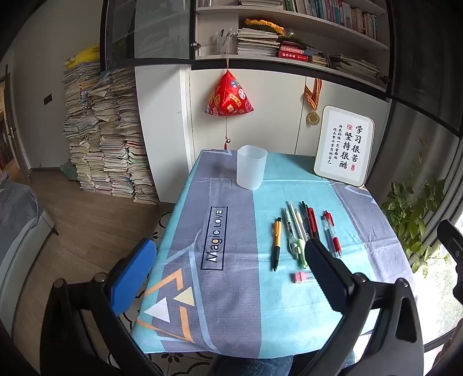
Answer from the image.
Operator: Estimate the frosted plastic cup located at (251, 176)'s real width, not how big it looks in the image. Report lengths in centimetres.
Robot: About 7 centimetres.
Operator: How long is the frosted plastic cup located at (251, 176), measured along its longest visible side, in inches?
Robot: Maybe 5 inches.
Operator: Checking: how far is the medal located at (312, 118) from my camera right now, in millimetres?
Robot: Roughly 724 millimetres from the viewpoint.
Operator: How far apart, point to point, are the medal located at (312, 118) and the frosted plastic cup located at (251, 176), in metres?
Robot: ~0.52 metres
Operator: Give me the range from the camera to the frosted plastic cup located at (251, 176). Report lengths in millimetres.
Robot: I'd say 445 millimetres.
